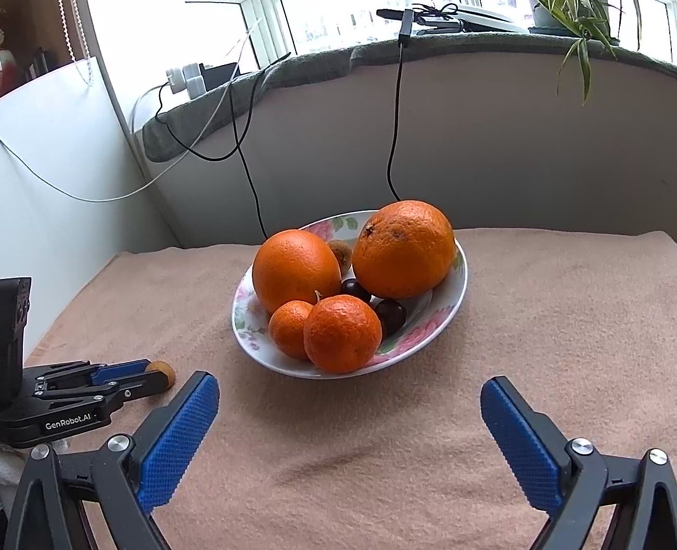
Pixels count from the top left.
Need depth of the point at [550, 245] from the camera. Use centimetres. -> 24.4 cm
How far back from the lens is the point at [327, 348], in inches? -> 6.1 in
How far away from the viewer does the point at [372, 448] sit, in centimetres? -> 15.8 cm
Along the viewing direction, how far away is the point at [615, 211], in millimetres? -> 331 mm
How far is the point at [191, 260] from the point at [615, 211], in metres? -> 0.602 m
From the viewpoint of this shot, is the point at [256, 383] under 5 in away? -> no
